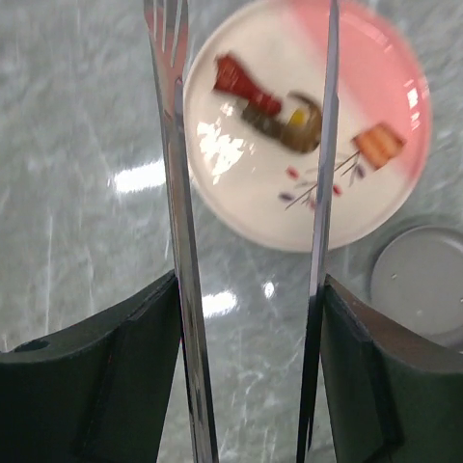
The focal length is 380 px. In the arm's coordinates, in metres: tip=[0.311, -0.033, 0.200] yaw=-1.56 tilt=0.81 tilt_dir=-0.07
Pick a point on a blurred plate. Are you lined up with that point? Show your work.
Blurred plate: at (383, 78)
Going straight down, the gripper lands at: (243, 238)
Gap right in the image ≈ 0.115 m
Gap up in the image ≈ 0.138 m
Image right, in the arm's axes = (cos(yaw), sin(yaw)) = (cos(-1.56), sin(-1.56)) = (0.011, -1.000)
Image up, in the arm's axes = (-sin(yaw), cos(yaw)) = (1.000, 0.011)
Move = gap right * image right + gap up * image up = 0.115 * (0.011, -1.000) + 0.138 * (1.000, 0.011) = (0.139, -0.113) m
Goal = tip + move = (0.311, -0.033) + (0.139, -0.113) = (0.450, -0.146) m
Length of the move = sqrt(0.139^2 + (-0.113)^2) = 0.179 m
Lined up (within 0.02 m)? 0.179 >= 0.02, so no
